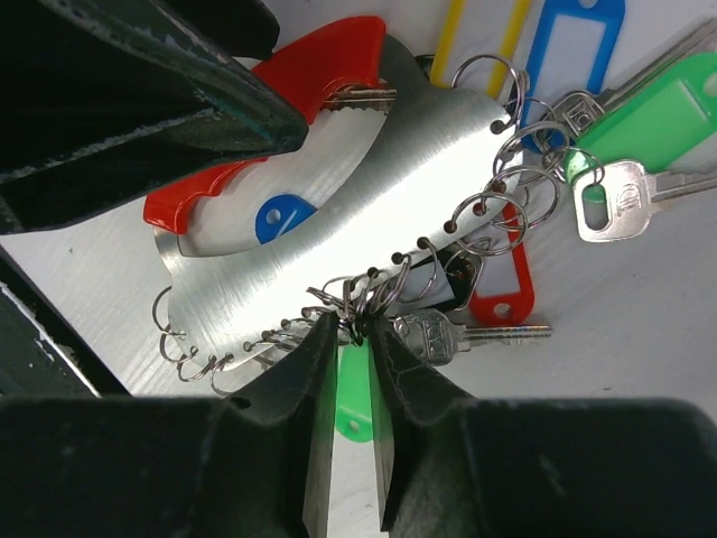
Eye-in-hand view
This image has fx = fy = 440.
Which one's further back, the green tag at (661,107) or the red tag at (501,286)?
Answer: Looking at the green tag at (661,107) and the red tag at (501,286), the one further back is the red tag.
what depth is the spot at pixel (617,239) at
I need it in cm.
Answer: From where the picture was taken, the spot at pixel (617,239) is about 13.3 centimeters away.
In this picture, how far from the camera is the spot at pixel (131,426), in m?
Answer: Measured from the camera, the spot at pixel (131,426) is 0.032 meters away.
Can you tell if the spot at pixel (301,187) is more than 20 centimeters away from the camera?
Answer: No
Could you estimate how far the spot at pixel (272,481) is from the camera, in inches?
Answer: The depth of the spot at pixel (272,481) is 2.2 inches.
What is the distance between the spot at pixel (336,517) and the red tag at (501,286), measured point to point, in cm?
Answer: The actual distance between the spot at pixel (336,517) and the red tag at (501,286) is close to 12.8 centimeters.
